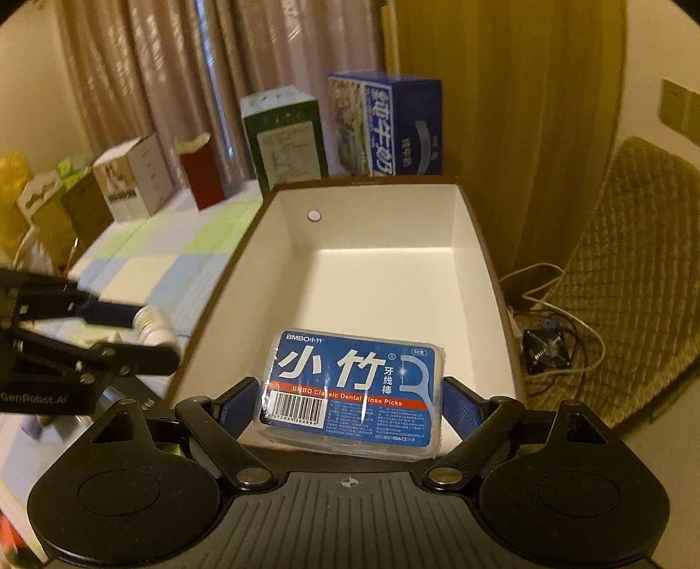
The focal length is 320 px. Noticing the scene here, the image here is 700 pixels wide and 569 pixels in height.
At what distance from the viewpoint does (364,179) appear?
1.315 ft

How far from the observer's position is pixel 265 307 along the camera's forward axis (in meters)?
0.38

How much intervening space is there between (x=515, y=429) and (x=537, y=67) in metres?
0.69

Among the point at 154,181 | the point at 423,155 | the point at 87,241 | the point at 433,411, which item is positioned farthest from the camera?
the point at 87,241

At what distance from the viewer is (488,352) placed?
263 millimetres

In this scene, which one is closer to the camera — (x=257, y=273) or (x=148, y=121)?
(x=257, y=273)

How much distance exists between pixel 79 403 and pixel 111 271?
0.57m

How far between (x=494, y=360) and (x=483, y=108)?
20.92 inches

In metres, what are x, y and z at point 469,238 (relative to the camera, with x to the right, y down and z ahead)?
(0.134, -0.072, 0.343)

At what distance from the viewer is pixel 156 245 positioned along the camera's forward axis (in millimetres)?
580

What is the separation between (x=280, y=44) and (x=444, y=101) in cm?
100.7

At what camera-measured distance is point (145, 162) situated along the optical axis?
0.62 m

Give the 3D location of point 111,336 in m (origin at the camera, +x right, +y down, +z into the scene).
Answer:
(-0.345, 0.048, 0.389)

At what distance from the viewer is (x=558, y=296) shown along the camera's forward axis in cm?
70.5

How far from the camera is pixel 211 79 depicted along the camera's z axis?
3.791 feet

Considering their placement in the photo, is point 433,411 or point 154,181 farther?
point 154,181

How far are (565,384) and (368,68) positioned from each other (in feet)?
4.39

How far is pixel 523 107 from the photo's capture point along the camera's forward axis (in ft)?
1.65

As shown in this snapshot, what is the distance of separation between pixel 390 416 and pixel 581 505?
0.08 m

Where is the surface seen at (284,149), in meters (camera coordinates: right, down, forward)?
(-0.105, -0.254, 0.496)

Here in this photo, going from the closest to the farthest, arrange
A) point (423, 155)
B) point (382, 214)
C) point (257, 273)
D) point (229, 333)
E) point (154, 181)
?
point (229, 333) < point (257, 273) < point (382, 214) < point (423, 155) < point (154, 181)

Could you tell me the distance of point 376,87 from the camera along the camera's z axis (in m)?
0.42

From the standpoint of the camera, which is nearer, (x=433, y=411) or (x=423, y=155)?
(x=433, y=411)
